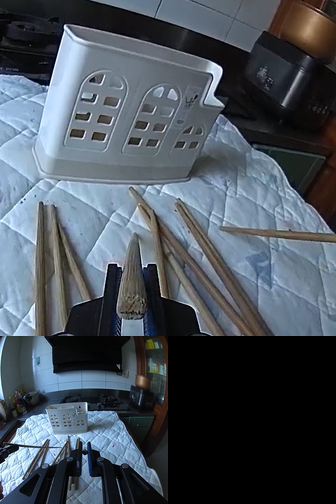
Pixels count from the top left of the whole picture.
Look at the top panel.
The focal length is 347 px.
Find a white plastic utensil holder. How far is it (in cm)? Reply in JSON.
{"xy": [129, 117], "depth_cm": 33.1}
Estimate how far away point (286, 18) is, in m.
0.963
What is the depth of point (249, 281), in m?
0.322
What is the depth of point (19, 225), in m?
0.277
